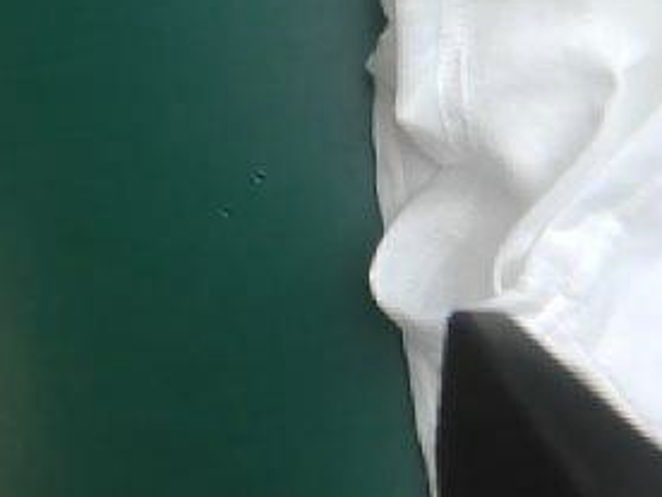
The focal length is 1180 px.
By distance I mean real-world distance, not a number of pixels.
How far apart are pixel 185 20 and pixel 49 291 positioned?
87mm

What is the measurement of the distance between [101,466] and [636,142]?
168mm

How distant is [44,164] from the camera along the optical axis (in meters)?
0.34

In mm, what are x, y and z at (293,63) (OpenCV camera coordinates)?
(-10, -52, 336)

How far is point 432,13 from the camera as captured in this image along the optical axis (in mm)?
295

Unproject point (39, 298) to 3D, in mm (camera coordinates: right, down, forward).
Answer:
(-83, 15, 337)

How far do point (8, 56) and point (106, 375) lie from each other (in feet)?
0.32

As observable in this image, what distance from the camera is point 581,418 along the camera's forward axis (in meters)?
0.10

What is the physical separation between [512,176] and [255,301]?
0.260 feet

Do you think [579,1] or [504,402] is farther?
[579,1]

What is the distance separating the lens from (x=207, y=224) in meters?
0.34

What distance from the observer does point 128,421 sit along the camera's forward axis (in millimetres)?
338

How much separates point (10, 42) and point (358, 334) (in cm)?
13.0

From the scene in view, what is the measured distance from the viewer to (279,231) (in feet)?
1.10

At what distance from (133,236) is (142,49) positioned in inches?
2.13

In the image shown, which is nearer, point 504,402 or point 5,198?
point 504,402

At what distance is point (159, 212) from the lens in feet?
1.10

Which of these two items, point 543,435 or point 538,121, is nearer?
point 543,435

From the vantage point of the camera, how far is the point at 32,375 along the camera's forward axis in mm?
338

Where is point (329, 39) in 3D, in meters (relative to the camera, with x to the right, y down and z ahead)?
(0.000, -0.059, 0.336)

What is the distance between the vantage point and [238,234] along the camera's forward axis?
33.6 centimetres
